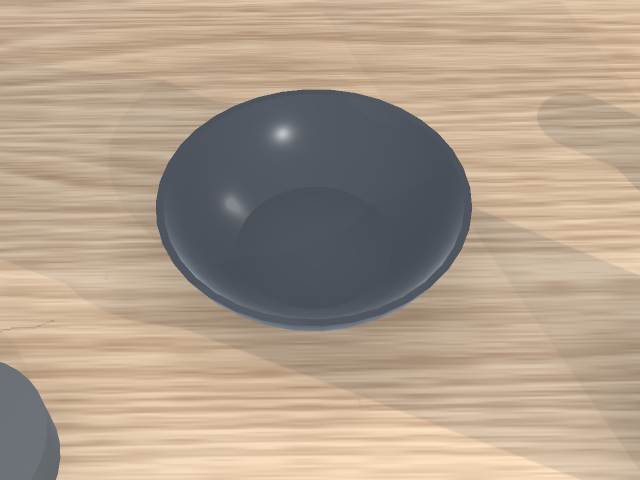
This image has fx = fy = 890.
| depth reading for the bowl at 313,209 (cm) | 38.1 |
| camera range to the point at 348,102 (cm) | 38.1 |
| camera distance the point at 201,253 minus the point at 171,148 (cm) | -5.9 |
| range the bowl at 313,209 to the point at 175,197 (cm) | 6.1 |
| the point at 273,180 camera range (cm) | 38.7 |
